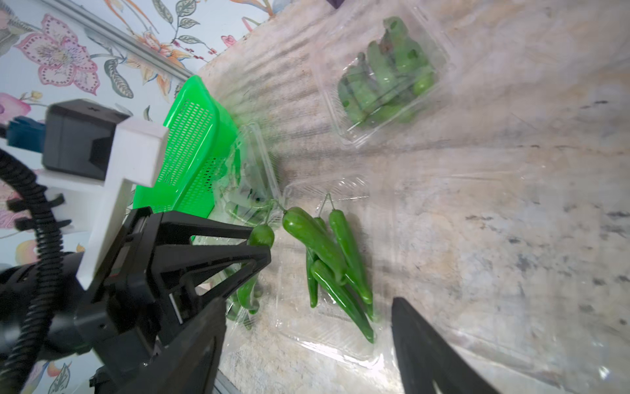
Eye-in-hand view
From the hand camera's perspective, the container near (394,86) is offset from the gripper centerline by 7.3 cm up.
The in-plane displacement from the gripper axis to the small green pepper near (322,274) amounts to 1.6 cm to the right and 10.8 cm down.
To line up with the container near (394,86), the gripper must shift right.
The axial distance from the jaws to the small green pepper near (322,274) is 12.5 cm.
